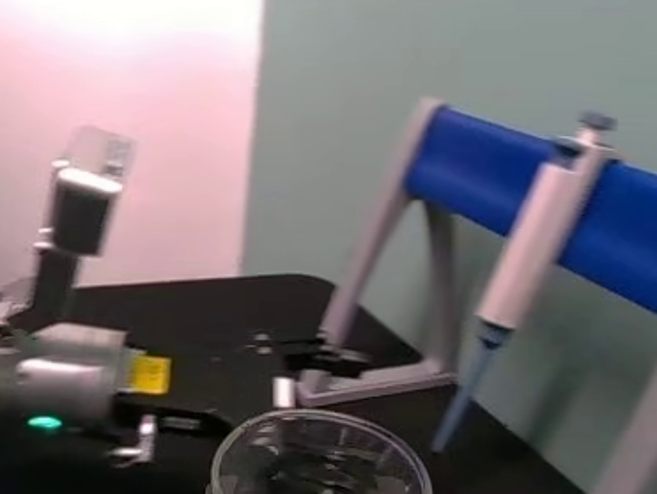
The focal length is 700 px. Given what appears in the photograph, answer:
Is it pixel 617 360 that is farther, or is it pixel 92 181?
pixel 617 360

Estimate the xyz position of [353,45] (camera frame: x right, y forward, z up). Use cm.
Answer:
(2.8, 83.8, 23.7)

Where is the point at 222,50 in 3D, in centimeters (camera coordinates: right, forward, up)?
(-15.8, 103.5, 28.9)

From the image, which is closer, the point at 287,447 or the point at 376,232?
the point at 287,447

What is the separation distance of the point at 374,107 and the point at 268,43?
0.304 meters

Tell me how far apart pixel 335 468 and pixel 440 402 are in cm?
50.1

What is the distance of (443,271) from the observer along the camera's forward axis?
2.094 feet

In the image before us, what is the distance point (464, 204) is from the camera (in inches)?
20.23

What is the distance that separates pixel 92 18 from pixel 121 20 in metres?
0.038

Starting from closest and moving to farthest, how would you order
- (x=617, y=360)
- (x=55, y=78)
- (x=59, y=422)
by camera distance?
(x=59, y=422) → (x=617, y=360) → (x=55, y=78)

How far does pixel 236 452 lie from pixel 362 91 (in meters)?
0.702

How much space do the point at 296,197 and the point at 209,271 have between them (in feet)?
0.874

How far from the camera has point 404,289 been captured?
2.533 ft

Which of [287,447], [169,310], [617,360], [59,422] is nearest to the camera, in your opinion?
[287,447]

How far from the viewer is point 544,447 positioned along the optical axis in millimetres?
600

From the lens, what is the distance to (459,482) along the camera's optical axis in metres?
0.545

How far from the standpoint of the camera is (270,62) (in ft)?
3.389

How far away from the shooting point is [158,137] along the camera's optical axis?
104.3 cm

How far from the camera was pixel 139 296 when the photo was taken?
2.498ft

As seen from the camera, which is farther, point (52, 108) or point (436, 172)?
point (52, 108)

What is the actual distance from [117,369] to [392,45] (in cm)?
52.7

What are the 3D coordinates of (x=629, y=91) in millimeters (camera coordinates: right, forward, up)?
(214, 520, 111)

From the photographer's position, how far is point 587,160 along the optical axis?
0.415m
